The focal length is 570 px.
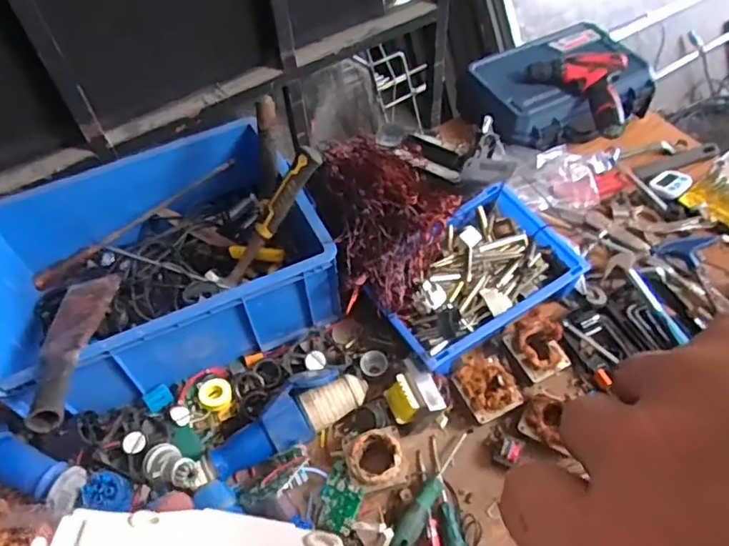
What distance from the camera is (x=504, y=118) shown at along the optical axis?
1.152 meters

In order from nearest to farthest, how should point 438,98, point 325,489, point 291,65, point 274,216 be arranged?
point 325,489 < point 274,216 < point 291,65 < point 438,98

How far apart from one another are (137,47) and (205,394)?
562 mm

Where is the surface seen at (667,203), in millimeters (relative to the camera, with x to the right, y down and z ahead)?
(570, -131, 1076)

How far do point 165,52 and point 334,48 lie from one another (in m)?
0.339

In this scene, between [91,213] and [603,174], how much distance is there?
965mm

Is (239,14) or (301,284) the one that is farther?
(239,14)

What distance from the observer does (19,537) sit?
636mm

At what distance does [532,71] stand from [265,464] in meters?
0.888

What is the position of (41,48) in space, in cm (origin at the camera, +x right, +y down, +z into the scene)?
(-46.4, -32.4, 82.2)

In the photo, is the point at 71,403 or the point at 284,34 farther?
the point at 284,34

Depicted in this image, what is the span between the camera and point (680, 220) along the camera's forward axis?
1.049 meters

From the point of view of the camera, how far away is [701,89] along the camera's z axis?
2319 mm

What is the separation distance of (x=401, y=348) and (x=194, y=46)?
2.021 feet

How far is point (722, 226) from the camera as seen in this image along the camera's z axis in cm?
104.3

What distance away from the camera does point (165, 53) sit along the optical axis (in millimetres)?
954

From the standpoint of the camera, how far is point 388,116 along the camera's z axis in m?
1.638

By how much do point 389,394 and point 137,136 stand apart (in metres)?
0.630

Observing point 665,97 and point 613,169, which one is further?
point 665,97

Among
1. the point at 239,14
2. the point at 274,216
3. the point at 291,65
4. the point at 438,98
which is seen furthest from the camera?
the point at 438,98

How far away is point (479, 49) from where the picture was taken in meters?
1.986

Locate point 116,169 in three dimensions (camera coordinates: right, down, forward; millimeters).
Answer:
(-427, -178, 982)

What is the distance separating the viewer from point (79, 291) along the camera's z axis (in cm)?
90.3
